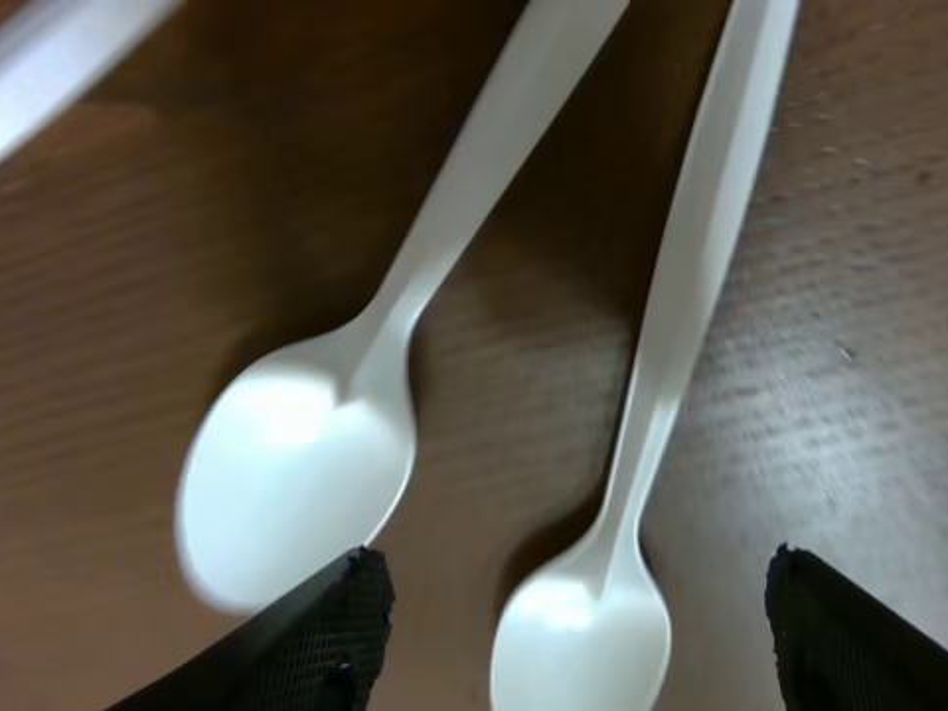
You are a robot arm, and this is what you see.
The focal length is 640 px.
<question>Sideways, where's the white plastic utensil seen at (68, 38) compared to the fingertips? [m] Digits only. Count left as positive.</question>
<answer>0.073</answer>
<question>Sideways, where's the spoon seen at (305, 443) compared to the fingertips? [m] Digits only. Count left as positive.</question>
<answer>0.047</answer>
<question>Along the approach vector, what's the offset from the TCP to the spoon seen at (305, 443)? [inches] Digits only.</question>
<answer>1.0</answer>
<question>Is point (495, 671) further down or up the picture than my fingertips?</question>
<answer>down</answer>
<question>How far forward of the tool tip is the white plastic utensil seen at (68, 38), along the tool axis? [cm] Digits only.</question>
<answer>3.3</answer>
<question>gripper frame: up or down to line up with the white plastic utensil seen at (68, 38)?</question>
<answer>up</answer>
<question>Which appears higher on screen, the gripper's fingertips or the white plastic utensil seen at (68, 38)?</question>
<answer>the white plastic utensil seen at (68, 38)</answer>
